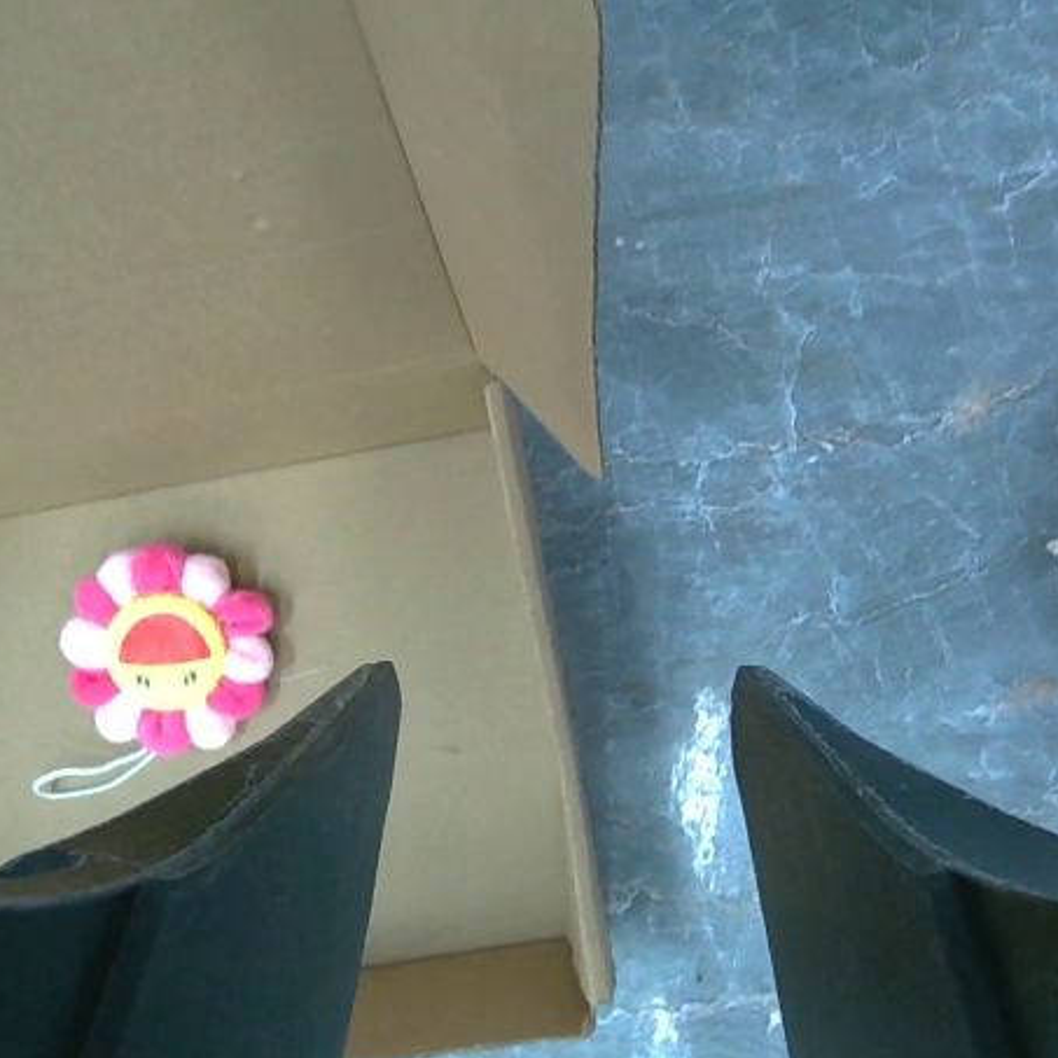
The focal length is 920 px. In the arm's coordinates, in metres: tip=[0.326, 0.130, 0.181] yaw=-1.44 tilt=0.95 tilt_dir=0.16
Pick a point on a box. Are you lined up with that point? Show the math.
Box: at (209, 269)
Where the gripper would land if lowered vertically: (590, 658)
Offset right in the image ≈ -0.075 m
Offset up in the image ≈ 0.083 m
Image right, in the arm's axes = (cos(yaw), sin(yaw)) = (cos(-1.44), sin(-1.44)) = (0.130, -0.991)
Image up, in the arm's axes = (-sin(yaw), cos(yaw)) = (0.991, 0.130)
Move = offset right × image right + offset up × image up = -0.075 × (0.130, -0.991) + 0.083 × (0.991, 0.130) = (0.073, 0.085) m
New position = tip + move = (0.326, 0.130) + (0.073, 0.085) = (0.399, 0.215) m
Length of the move = √(0.073² + 0.085²) = 0.112 m
Lined up (within 0.02 m)? 0.112 ≥ 0.02, so no
